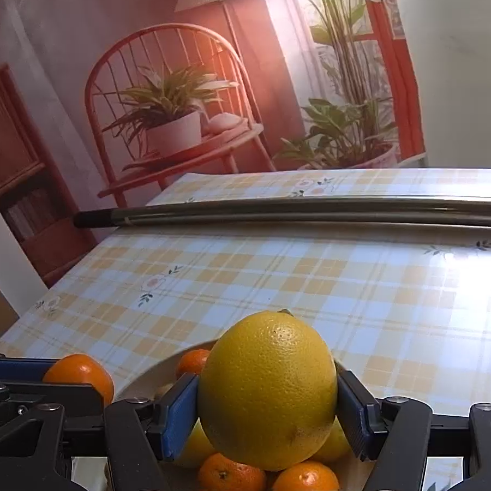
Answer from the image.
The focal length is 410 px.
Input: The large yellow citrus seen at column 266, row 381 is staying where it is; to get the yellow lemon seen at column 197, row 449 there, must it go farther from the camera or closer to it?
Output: Closer
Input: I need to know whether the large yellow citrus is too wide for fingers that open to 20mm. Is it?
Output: Yep
